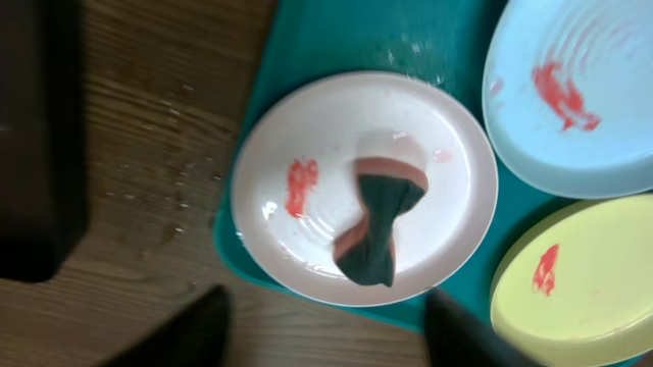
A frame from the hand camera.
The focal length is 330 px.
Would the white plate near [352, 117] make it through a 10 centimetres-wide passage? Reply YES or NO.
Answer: NO.
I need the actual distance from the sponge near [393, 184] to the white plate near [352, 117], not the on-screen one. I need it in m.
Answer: 0.052 metres.
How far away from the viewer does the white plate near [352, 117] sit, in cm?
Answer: 22.5 centimetres.
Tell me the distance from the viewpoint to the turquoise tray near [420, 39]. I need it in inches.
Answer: 8.2 inches.
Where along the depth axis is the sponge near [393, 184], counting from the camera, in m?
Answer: 0.219 metres.
